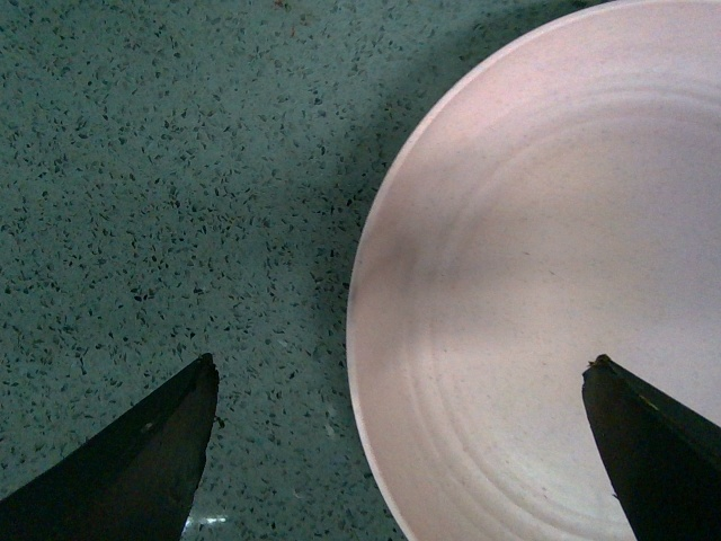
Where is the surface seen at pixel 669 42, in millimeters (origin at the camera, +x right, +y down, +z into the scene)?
(107, -81, 154)

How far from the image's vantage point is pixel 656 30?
0.496 ft

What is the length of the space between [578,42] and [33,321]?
21.8 centimetres

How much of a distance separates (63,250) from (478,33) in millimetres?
178

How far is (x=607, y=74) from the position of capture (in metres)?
0.159

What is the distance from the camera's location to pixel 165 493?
0.252ft

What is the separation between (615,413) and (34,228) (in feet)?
0.641

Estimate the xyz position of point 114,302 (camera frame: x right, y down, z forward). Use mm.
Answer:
(-92, 9, 167)

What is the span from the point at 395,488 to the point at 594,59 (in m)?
0.158

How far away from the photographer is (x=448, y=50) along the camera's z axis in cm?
17.1

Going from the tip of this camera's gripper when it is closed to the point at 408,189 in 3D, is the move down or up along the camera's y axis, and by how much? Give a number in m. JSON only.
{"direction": "up", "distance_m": 0.051}

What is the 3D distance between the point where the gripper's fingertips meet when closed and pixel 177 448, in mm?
48

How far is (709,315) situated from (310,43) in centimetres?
17.8

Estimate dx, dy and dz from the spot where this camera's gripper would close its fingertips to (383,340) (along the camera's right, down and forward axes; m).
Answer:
(-0.001, 0.001, 0.054)

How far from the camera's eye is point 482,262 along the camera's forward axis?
16.5cm

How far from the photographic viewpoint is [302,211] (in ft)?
0.551

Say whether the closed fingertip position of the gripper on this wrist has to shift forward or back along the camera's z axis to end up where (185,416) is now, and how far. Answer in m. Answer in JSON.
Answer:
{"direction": "back", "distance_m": 0.020}

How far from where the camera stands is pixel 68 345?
166mm

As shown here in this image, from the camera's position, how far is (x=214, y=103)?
169 mm

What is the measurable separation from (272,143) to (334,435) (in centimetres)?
11.1

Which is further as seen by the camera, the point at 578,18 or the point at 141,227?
the point at 141,227

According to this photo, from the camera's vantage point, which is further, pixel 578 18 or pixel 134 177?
pixel 134 177

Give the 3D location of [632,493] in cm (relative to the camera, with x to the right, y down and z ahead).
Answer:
(5.3, 4.2, 8.6)

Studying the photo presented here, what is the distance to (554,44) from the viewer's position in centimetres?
14.8
